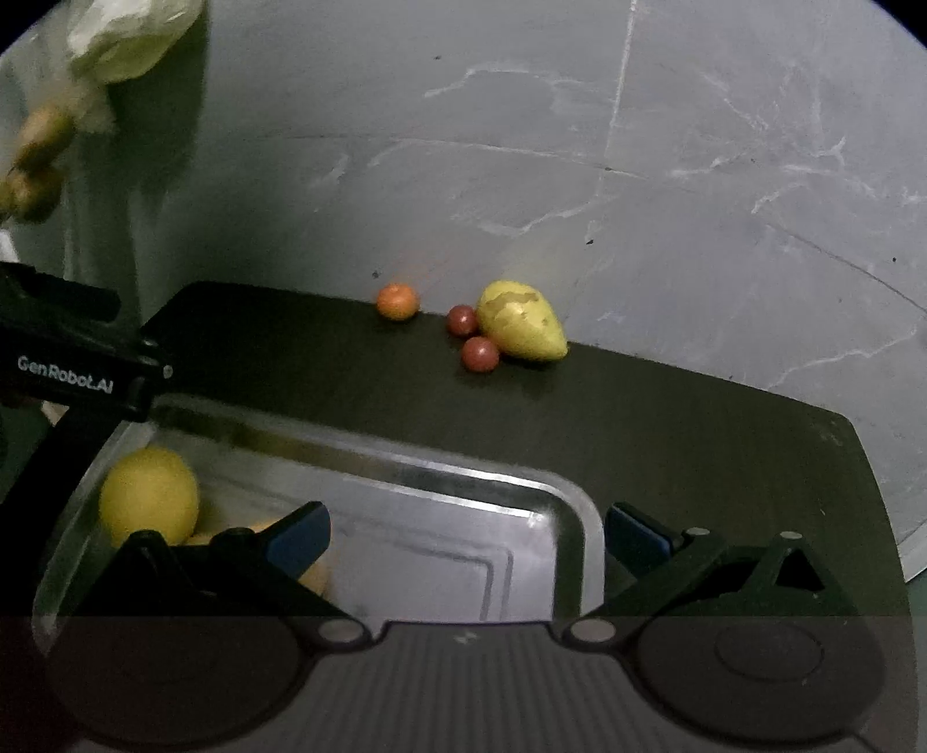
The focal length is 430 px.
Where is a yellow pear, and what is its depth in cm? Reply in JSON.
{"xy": [518, 327], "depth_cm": 27.1}
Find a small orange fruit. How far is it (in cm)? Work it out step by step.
Position in the image: (397, 302)
Edge pixels: (375, 302), (419, 302)
Span in the image = 419 - 375 = 44 px
Real span ≈ 3.4 cm
Depth = focal length * real span / span in the image = 430 * 3.4 / 44 = 33.2 cm
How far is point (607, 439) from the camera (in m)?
0.26
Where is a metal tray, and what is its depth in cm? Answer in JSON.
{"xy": [571, 499], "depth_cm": 20.8}
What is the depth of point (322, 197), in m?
0.28
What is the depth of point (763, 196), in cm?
21.0
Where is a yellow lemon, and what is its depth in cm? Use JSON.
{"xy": [148, 500], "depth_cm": 14.5}
